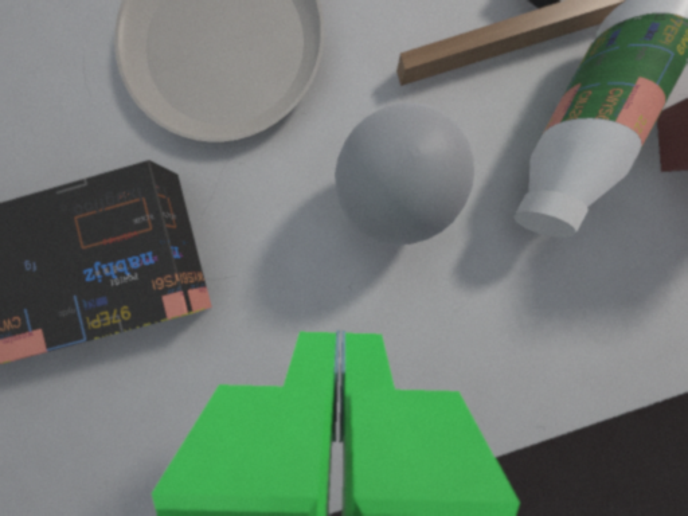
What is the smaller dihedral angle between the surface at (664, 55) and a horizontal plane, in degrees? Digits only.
2
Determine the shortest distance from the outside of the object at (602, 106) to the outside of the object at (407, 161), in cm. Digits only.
3.6
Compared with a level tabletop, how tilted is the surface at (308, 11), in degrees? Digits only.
30
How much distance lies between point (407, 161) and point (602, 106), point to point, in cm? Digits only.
11.1
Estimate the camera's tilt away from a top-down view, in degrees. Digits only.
2
